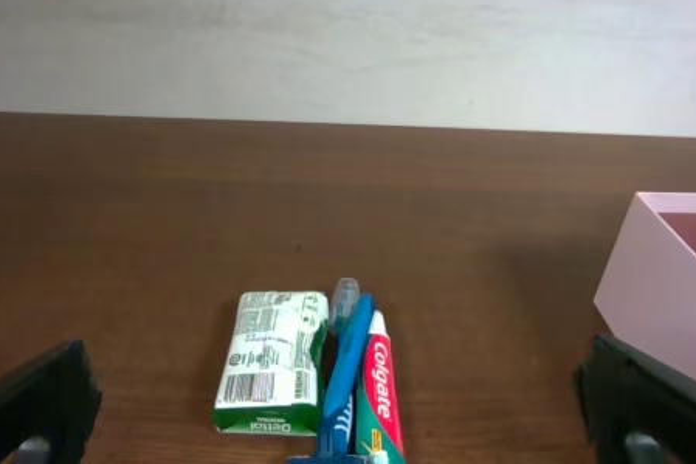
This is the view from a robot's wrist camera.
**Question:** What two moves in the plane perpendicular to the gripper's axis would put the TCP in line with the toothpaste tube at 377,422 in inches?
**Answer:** 0.7 right, 5.7 down

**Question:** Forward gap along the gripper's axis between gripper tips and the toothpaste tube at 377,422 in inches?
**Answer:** 4.1

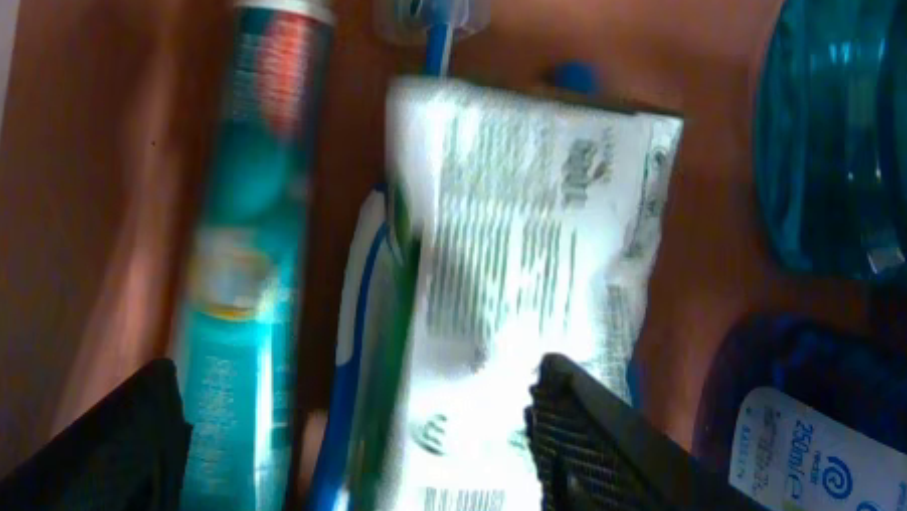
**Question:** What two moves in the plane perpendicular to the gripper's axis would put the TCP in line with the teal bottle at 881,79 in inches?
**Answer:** 4.2 right, 1.1 up

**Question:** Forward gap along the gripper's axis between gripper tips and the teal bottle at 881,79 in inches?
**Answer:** 2.2

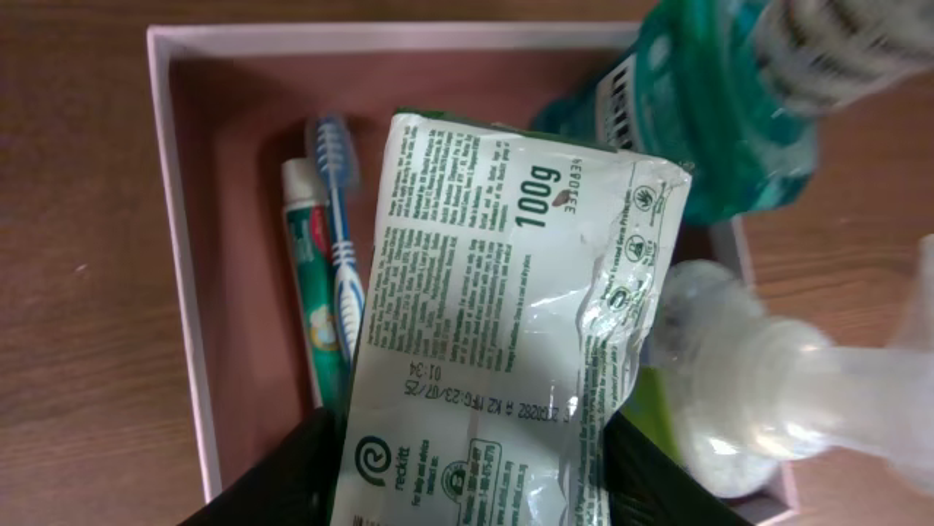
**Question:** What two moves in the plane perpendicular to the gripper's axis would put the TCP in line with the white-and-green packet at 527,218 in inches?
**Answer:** 0.4 right, 1.7 up

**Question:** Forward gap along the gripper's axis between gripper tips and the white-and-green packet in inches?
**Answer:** 0.3

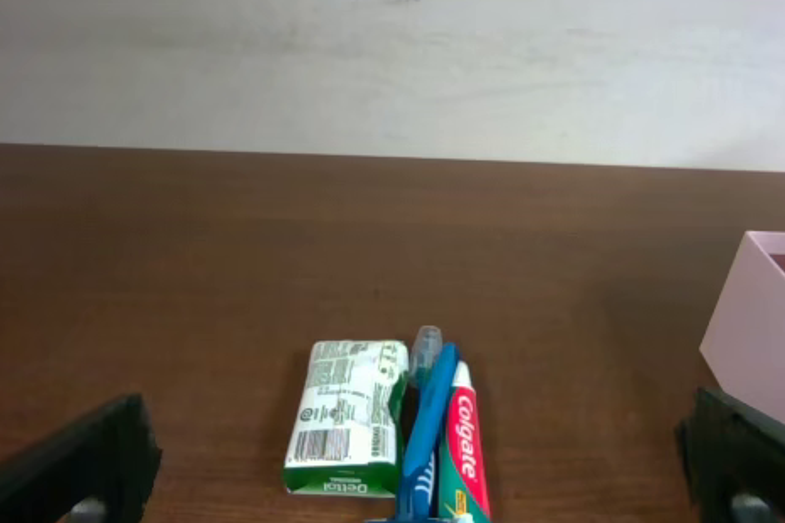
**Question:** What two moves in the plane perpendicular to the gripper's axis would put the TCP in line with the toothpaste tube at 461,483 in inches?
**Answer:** 0.7 right, 5.7 down

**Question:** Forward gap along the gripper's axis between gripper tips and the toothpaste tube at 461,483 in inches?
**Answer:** 4.0

